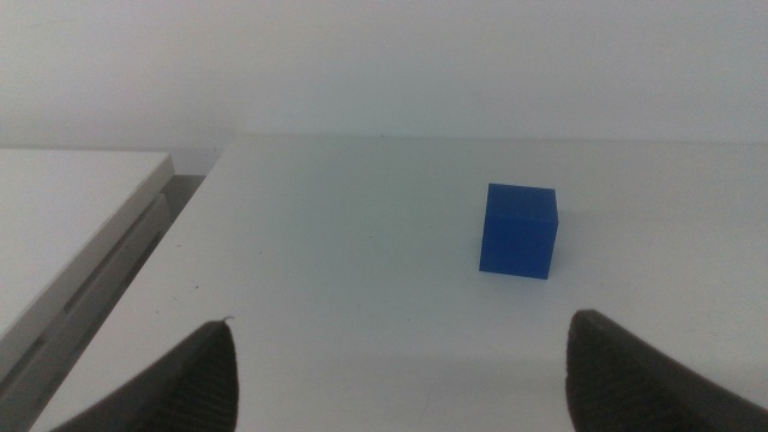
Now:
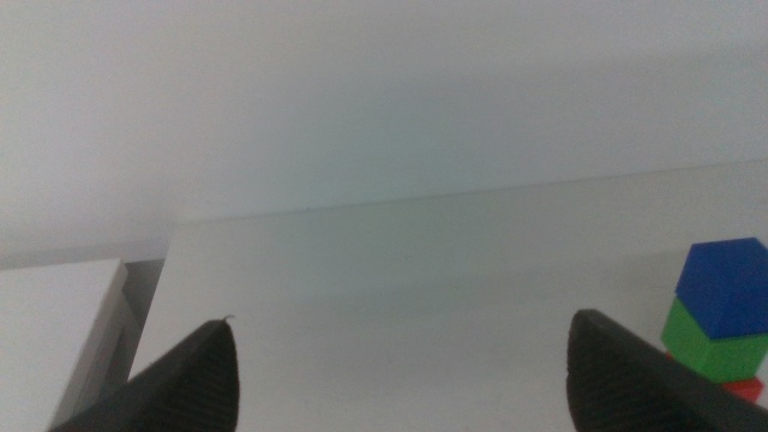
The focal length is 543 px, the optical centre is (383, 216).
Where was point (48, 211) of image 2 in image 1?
[100, 99]
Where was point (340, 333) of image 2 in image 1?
[406, 249]
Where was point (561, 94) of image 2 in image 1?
[704, 27]
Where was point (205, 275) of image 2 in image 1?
[256, 180]
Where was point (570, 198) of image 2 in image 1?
[699, 159]
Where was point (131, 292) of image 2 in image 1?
[171, 197]
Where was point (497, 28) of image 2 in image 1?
out of view
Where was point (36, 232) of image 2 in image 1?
[84, 122]
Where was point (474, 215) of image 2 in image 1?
[578, 162]
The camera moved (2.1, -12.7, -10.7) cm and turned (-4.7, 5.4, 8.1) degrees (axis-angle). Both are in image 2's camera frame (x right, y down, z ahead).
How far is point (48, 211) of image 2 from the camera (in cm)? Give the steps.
Same point in image 1: (100, 99)
Lens distortion: small
Without the rotation = (100, 99) rotated by (4.7, -5.4, -8.1) degrees = (7, 92)
Shift in y = 92 - 211 = -119 px
Pixels from centre = 92 - 216 = -124 px
Depth = (focal length * move down - pixels from centre * move ahead) / shift = (543 * (-12.7) - (-124) * (-10.7)) / (-119) = (-6896.1 - 1326.8) / (-119) = -8222.9 / (-119) = 69.1 cm
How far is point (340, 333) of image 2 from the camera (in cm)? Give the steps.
Same point in image 1: (406, 249)
Lens distortion: small
Without the rotation = (406, 249) rotated by (4.7, -5.4, -8.1) degrees = (356, 205)
Shift in y = 205 - 333 = -128 px
Pixels from centre = 205 - 216 = -11 px
Depth = (focal length * move down - pixels from centre * move ahead) / shift = (543 * (-12.7) - (-11) * (-10.7)) / (-128) = (-6896.1 - 117.7) / (-128) = -7013.8 / (-128) = 54.8 cm
